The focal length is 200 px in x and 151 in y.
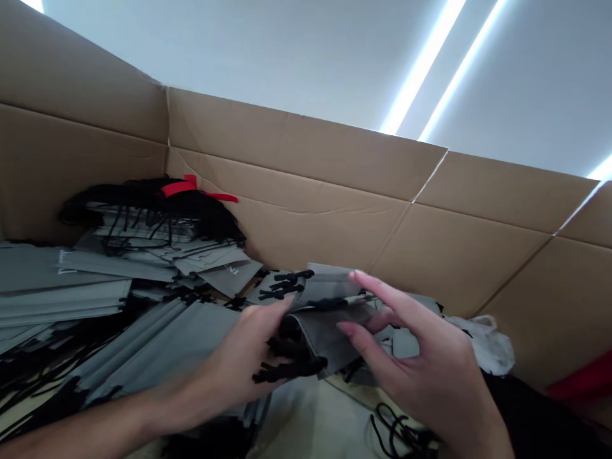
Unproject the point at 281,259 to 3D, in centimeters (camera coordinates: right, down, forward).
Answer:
(-8.0, 13.4, 66.5)

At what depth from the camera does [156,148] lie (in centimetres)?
50.9

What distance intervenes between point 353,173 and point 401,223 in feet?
0.767

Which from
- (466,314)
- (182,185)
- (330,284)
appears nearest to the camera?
(330,284)

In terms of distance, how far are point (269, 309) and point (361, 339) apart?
0.088m

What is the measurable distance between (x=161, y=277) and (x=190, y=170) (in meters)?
0.415

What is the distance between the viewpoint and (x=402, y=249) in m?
0.601

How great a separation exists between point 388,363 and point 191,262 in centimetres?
43.0

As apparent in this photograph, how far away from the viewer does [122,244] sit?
1.362 ft

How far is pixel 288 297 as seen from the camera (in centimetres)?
20.6

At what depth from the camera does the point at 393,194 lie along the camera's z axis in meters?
0.548

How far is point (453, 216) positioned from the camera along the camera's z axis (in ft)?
1.792

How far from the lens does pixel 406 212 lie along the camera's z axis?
56.3 cm

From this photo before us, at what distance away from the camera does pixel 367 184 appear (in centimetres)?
54.4

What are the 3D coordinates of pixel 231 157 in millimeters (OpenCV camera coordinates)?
(-209, -269, 559)

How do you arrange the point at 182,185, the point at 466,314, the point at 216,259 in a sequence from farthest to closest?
the point at 466,314 → the point at 182,185 → the point at 216,259

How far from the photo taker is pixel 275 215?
611 mm

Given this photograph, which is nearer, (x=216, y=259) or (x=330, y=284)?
(x=330, y=284)

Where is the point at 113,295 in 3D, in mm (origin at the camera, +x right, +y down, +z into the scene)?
(-325, 149, 331)

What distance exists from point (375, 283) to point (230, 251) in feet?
1.483

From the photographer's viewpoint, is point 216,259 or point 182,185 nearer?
point 216,259

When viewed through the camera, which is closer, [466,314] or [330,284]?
[330,284]

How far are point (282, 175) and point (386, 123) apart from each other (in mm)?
385
